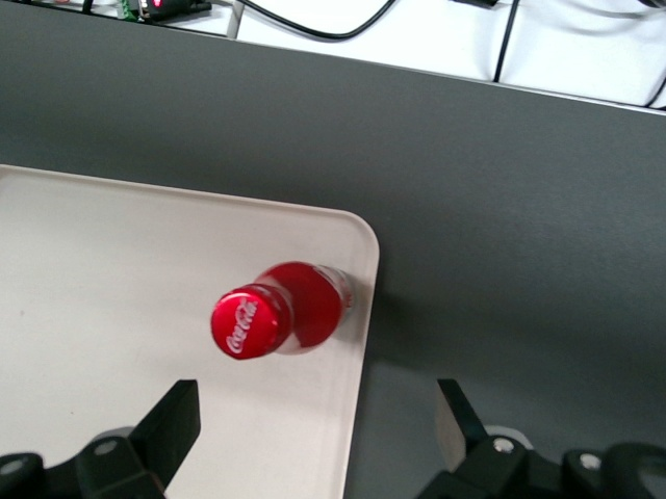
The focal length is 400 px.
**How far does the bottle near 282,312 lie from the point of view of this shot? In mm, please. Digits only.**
182

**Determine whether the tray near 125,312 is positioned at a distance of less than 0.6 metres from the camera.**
Yes

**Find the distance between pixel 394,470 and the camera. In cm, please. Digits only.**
31.5

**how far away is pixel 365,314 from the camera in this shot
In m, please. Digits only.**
0.322

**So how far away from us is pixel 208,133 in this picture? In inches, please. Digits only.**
13.6

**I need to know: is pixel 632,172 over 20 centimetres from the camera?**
Yes

